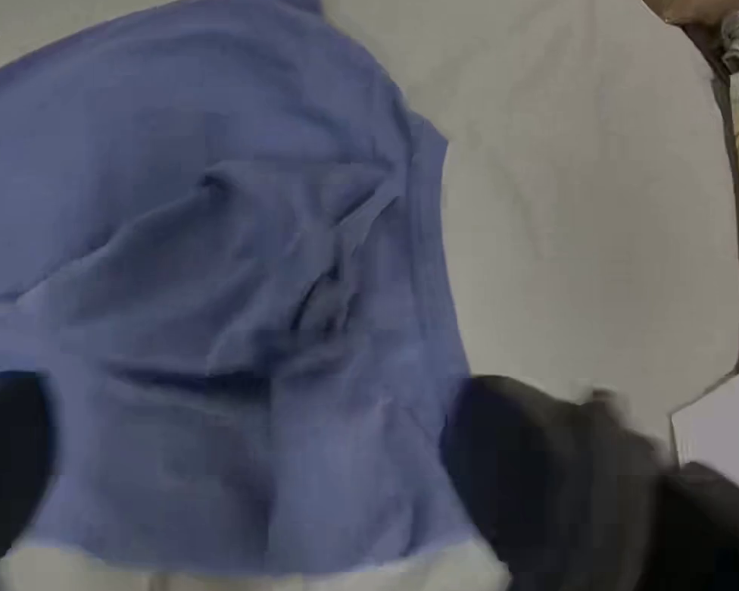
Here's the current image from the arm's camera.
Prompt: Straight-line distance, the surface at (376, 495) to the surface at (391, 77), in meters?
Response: Looks like 0.233 m.

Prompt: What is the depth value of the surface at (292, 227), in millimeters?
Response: About 205 mm.

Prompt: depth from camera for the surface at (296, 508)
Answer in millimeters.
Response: The surface at (296, 508) sits about 176 mm away.

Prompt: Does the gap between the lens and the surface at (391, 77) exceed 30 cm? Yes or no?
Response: No.

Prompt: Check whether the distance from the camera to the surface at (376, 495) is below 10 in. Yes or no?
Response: Yes.

